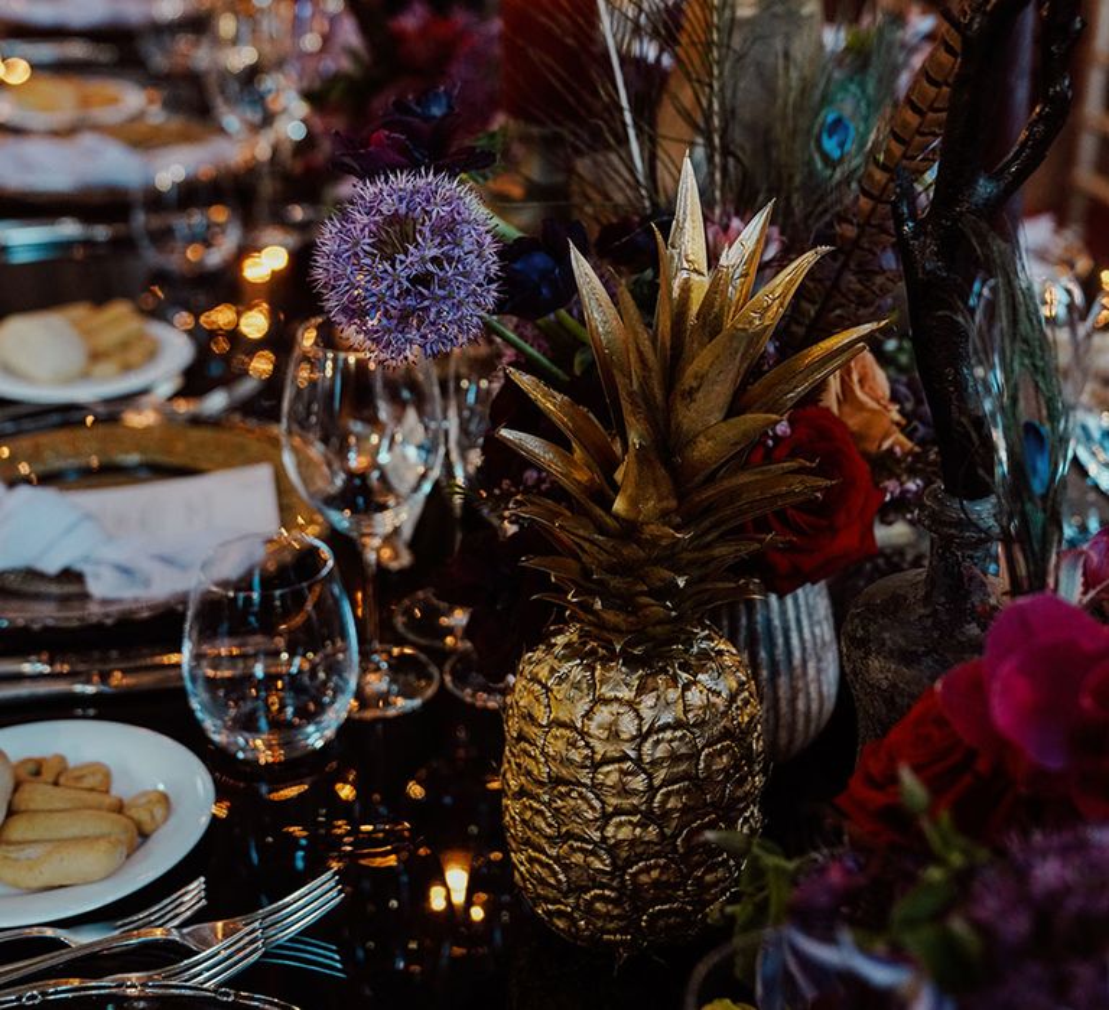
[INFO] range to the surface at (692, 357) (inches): 33.5
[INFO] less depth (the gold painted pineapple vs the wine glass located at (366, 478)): gold painted pineapple
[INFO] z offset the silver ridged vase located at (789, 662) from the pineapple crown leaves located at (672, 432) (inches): 6.5
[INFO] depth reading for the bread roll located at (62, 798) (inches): 39.4
